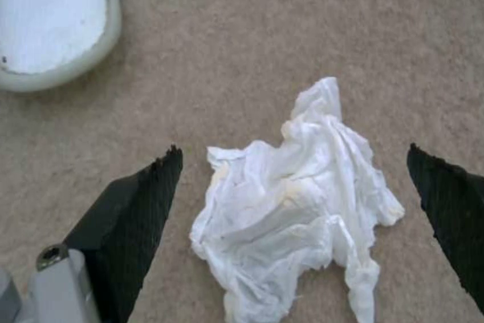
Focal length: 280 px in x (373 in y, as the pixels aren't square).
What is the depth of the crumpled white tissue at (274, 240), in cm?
15.9
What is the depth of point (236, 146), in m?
0.183
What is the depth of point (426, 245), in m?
0.169
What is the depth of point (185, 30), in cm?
21.4
